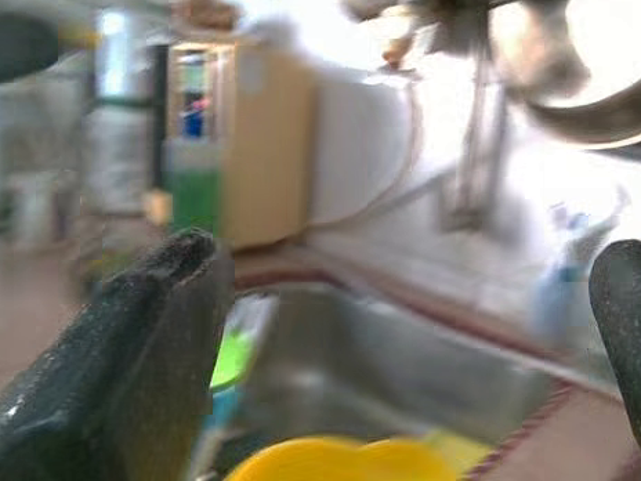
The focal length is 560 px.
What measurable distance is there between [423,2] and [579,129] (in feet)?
0.648

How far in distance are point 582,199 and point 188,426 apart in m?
0.582

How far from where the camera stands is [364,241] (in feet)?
2.645

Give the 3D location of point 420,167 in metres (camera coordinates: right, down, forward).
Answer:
(0.133, -0.096, 0.722)

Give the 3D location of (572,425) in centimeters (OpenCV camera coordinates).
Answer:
(20.3, 14.9, 43.0)

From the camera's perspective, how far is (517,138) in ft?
2.037

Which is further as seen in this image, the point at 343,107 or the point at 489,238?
the point at 343,107

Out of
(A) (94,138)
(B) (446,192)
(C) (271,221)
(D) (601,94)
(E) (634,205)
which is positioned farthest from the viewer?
(A) (94,138)

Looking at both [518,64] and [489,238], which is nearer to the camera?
[518,64]

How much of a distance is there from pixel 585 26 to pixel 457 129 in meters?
0.214

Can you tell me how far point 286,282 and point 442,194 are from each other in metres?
0.236

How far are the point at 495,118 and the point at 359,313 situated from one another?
0.959ft

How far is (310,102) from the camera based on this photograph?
0.821 metres

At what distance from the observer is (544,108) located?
0.534 meters

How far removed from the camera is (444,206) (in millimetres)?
628

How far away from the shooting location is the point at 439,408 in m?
0.633

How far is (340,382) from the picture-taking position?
0.732 metres

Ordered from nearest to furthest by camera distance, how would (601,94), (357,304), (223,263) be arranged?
(223,263), (601,94), (357,304)

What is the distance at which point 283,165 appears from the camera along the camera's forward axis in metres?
0.808

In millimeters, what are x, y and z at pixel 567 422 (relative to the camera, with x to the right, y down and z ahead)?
(200, 148, 435)

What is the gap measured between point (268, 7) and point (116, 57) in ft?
0.866

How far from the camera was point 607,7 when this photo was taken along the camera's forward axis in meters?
0.459

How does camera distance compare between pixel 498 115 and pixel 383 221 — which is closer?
pixel 498 115
